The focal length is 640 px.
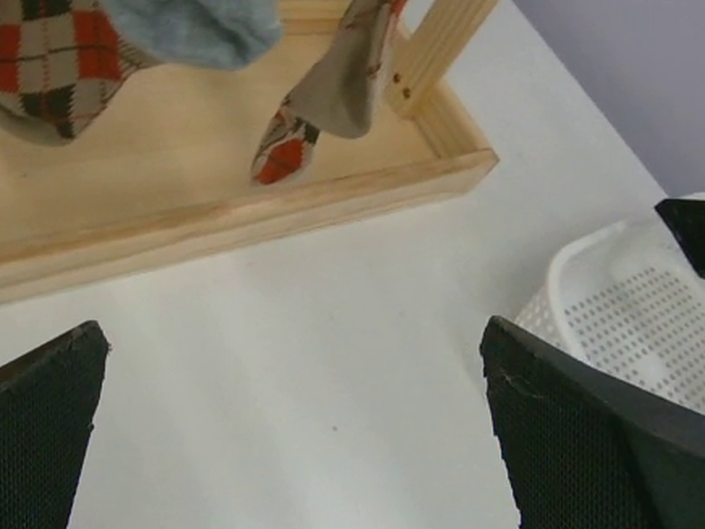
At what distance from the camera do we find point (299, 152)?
349 mm

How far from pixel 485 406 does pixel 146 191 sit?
315 mm

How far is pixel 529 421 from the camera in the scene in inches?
4.89

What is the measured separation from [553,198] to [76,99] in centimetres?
53.1

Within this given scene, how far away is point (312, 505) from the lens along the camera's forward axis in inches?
16.26

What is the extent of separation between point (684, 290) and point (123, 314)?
58.1 cm

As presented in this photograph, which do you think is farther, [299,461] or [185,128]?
[185,128]

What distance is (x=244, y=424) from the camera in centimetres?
41.9

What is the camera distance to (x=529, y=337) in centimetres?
13.4

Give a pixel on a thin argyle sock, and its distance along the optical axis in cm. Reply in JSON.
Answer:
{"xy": [343, 89], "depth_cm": 25.3}

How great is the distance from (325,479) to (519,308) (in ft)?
0.84

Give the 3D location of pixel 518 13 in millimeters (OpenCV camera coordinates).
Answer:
(227, -345, 887)

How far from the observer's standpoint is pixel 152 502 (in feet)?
1.21

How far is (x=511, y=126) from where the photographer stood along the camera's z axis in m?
0.73

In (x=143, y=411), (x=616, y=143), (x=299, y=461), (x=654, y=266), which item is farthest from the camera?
(x=616, y=143)

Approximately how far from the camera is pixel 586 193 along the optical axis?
72.8 cm

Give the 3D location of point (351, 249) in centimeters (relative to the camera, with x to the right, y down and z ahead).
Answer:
(-0.1, -1.2, 53.7)

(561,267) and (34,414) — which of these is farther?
(561,267)
